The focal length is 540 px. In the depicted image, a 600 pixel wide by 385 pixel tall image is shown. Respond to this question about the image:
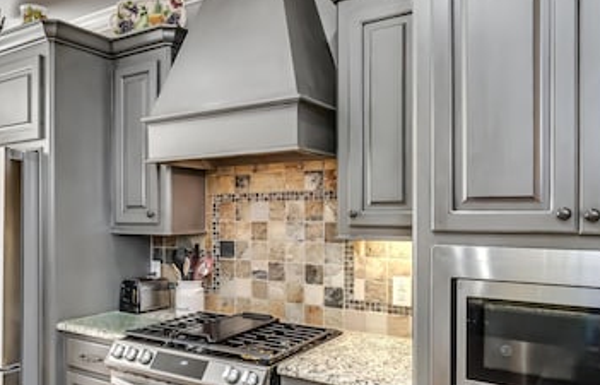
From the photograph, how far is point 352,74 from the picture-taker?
217cm

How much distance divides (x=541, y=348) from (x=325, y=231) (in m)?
1.24

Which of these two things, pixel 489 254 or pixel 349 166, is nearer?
pixel 489 254

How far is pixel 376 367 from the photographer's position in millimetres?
1957

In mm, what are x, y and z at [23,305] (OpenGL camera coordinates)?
(-1354, -550, -2478)

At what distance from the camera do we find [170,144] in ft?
8.01

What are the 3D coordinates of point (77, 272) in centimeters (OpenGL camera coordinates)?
(-116, -42, -268)

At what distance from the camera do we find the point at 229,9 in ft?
7.94

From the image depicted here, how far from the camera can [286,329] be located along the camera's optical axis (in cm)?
244

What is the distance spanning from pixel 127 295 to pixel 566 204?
220cm

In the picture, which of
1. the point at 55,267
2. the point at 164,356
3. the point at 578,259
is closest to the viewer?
the point at 578,259

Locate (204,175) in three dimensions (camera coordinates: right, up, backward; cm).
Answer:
(-54, 9, -299)

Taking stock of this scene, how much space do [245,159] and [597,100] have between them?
1.61m

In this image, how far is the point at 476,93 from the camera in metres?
1.63

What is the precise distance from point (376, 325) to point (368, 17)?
1.31 m

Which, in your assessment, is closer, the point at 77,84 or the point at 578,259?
the point at 578,259

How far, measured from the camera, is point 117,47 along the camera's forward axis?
2884 millimetres

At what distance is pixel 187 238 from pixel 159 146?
743 mm

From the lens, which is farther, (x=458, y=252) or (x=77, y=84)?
(x=77, y=84)

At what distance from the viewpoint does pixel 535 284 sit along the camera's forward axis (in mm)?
1519

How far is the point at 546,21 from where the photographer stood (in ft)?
5.10

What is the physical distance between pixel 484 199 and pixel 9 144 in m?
2.38

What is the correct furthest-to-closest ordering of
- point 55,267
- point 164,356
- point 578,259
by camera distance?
point 55,267 → point 164,356 → point 578,259
